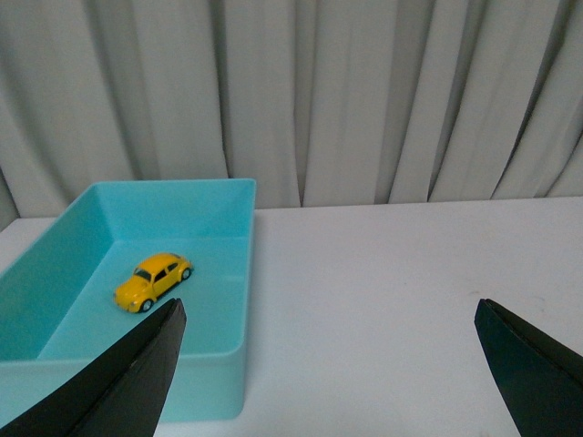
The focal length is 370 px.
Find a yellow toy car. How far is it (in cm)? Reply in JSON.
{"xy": [162, 270], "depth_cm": 44.4}
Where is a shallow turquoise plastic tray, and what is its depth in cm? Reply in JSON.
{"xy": [61, 318], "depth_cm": 43.2}
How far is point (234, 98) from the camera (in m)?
0.55
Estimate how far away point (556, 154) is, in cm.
63.2
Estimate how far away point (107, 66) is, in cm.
51.8
